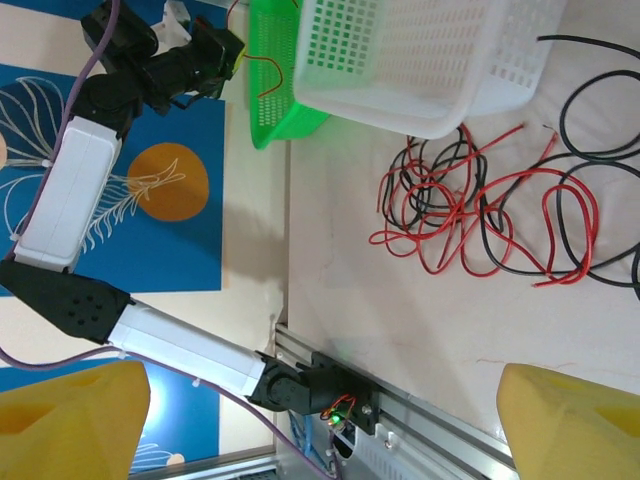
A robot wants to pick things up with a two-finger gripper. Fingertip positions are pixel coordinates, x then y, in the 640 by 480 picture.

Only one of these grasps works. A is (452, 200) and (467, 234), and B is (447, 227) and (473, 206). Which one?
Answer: A

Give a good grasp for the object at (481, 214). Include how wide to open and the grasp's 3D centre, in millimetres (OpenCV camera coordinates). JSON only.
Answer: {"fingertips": [[448, 211], [515, 253]], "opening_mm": 89, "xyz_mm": [149, -9, 365]}

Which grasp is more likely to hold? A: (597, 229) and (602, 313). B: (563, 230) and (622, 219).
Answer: B

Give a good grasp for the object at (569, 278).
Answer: [[571, 225], [611, 218]]

